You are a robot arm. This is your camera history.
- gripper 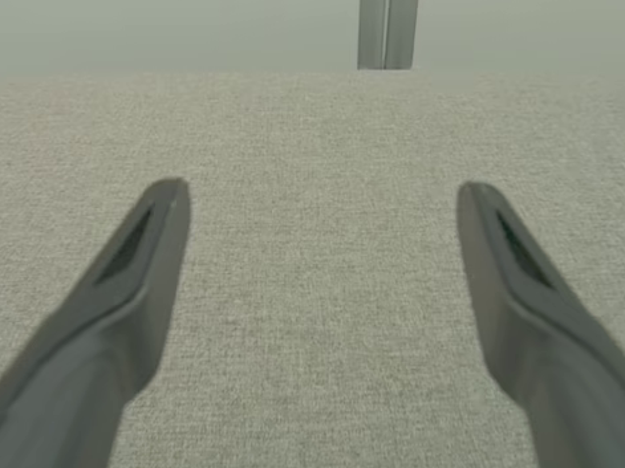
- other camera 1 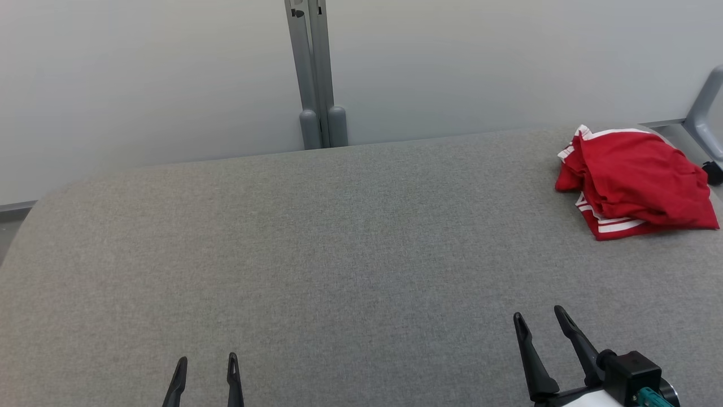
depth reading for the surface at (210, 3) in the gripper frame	78 centimetres
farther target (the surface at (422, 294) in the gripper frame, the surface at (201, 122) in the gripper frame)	the surface at (201, 122) in the gripper frame
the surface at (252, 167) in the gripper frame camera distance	37 centimetres
